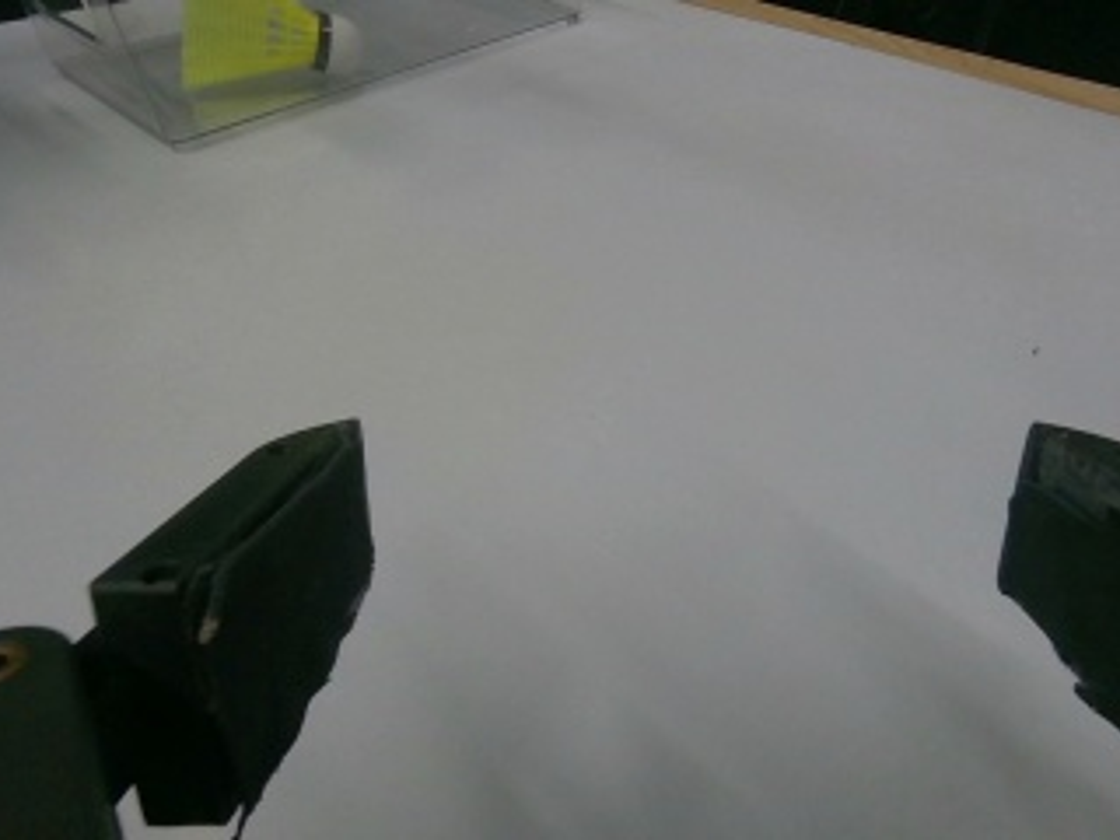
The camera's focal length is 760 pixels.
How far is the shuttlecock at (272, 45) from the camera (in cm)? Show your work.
Real size ≈ 8.5 cm
Opposite edges: (183, 45), (355, 45)
Size in the image = 355 - 183 = 172 px
Depth = focal length · real size / size in the image = 760 · 8.5 / 172 = 37.6 cm
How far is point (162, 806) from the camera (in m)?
0.067
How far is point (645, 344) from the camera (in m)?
0.230
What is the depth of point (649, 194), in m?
0.297
